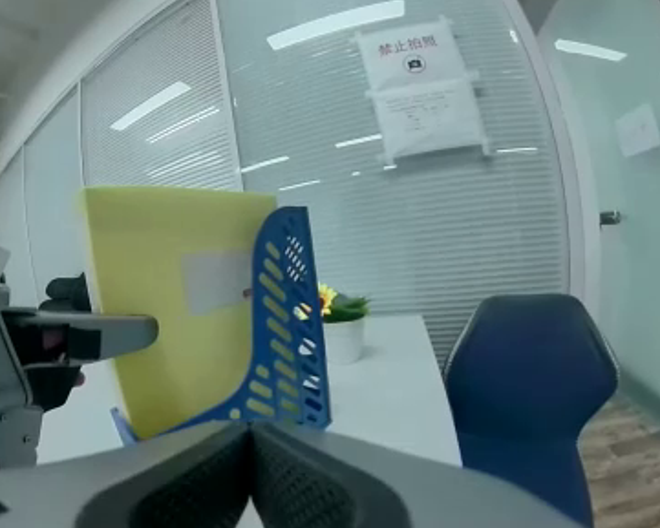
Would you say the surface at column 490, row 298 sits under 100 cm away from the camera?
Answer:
Yes
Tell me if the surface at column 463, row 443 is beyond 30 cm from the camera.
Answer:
Yes
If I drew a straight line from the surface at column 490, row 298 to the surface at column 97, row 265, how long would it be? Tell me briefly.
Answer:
My estimate is 89.5 cm.
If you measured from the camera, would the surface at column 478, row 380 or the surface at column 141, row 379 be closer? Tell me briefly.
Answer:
It looks like the surface at column 141, row 379 is nearer.
